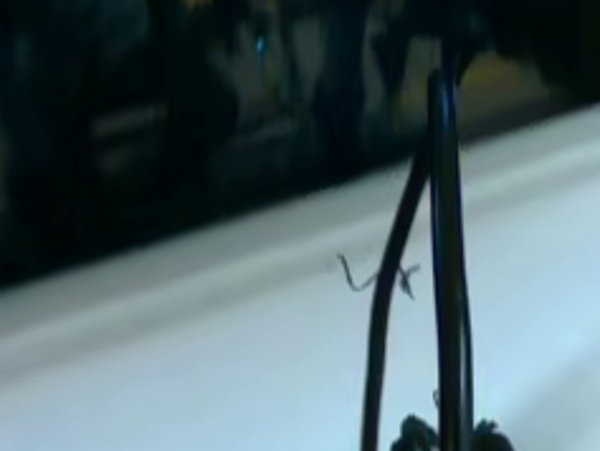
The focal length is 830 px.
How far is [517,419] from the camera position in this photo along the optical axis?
2.253ft

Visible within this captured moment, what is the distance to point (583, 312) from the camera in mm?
656

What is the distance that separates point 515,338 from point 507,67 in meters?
0.216

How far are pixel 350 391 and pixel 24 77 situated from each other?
12.04 inches

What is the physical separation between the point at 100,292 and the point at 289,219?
5.18 inches

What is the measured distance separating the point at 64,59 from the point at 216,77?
0.090m

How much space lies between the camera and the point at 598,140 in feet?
2.001

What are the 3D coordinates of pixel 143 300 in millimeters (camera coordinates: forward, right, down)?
(561, -96, 47)

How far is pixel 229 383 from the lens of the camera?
587 mm

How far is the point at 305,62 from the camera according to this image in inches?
22.16

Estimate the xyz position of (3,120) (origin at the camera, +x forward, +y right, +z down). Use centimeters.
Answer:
(53.3, -17.2, -6.4)

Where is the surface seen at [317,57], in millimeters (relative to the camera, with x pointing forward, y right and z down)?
(564, 14, -115)

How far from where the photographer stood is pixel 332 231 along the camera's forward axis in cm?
58.0

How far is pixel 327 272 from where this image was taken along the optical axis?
0.573 metres

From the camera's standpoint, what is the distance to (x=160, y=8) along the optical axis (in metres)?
0.525

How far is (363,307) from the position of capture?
1.938ft

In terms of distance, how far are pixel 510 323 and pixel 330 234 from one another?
0.170 metres
